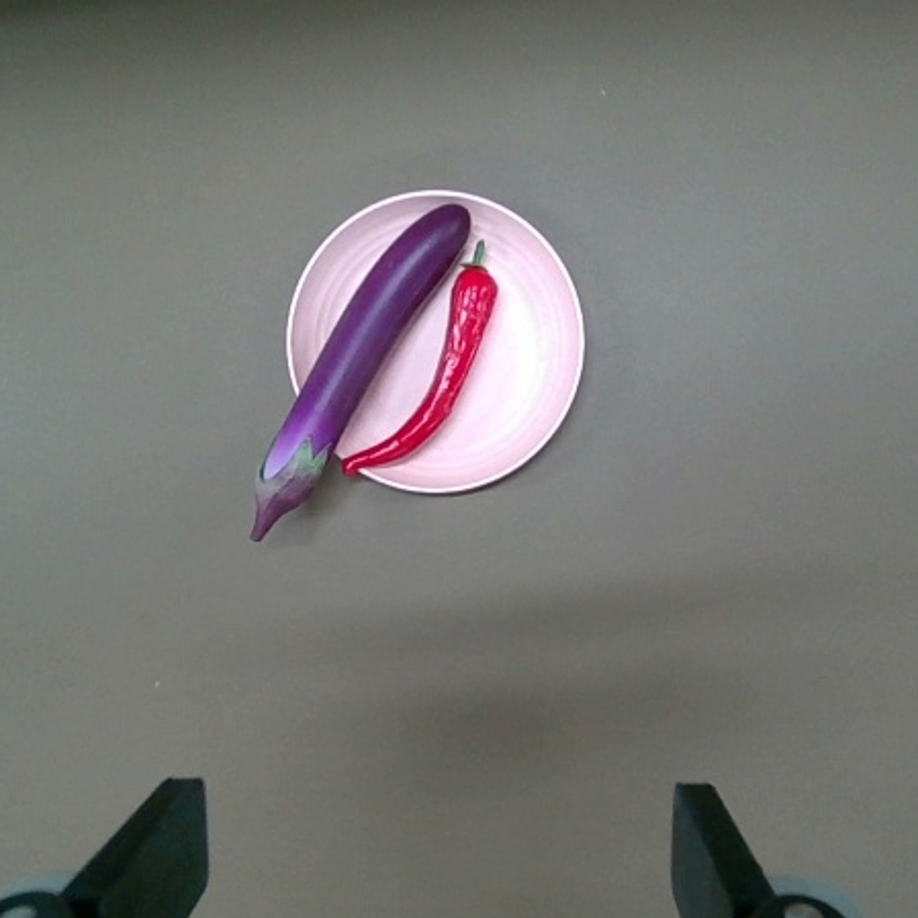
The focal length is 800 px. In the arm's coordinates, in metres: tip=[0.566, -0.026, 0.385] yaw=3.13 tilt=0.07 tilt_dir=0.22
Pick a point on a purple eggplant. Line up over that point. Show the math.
Purple eggplant: at (420, 256)
Where the gripper would land: (517, 530)
Gap right in the picture: about -0.057 m
Gap up in the picture: about 0.180 m
Picture right, in the arm's axes = (cos(yaw), sin(yaw)) = (cos(3.13), sin(3.13)) = (-1.000, 0.012)
Picture up, in the arm's axes = (-sin(yaw), cos(yaw)) = (-0.012, -1.000)
Move = gap right * picture right + gap up * picture up = -0.057 * (-1.000, 0.012) + 0.180 * (-0.012, -1.000) = (0.055, -0.181) m
New position = tip + move = (0.566, -0.026) + (0.055, -0.181) = (0.621, -0.207) m
Length of the move = sqrt(0.055^2 + (-0.181)^2) = 0.189 m
Lined up to begin with (within 0.02 m)? 0.189 >= 0.02, so no
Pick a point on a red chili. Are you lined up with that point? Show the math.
Red chili: at (475, 287)
Where the gripper would land: (517, 530)
Gap right in the picture: about -0.023 m
Gap up in the picture: about 0.163 m
Picture right, in the arm's axes = (cos(yaw), sin(yaw)) = (cos(3.13), sin(3.13)) = (-1.000, 0.012)
Picture up, in the arm's axes = (-sin(yaw), cos(yaw)) = (-0.012, -1.000)
Move = gap right * picture right + gap up * picture up = -0.023 * (-1.000, 0.012) + 0.163 * (-0.012, -1.000) = (0.021, -0.163) m
New position = tip + move = (0.566, -0.026) + (0.021, -0.163) = (0.587, -0.189) m
Length of the move = sqrt(0.021^2 + (-0.163)^2) = 0.164 m
Lined up (within 0.02 m)? 0.164 >= 0.02, so no
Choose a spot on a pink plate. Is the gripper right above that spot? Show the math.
Pink plate: at (520, 389)
Where the gripper would land: (517, 530)
Gap right in the picture: about 0.004 m
Gap up in the picture: about 0.096 m
Picture right, in the arm's axes = (cos(yaw), sin(yaw)) = (cos(3.13), sin(3.13)) = (-1.000, 0.012)
Picture up, in the arm's axes = (-sin(yaw), cos(yaw)) = (-0.012, -1.000)
Move = gap right * picture right + gap up * picture up = 0.004 * (-1.000, 0.012) + 0.096 * (-0.012, -1.000) = (-0.005, -0.096) m
New position = tip + move = (0.566, -0.026) + (-0.005, -0.096) = (0.561, -0.122) m
Length of the move = sqrt((-0.005)^2 + (-0.096)^2) = 0.096 m
Lined up (within 0.02 m)? 0.096 >= 0.02, so no
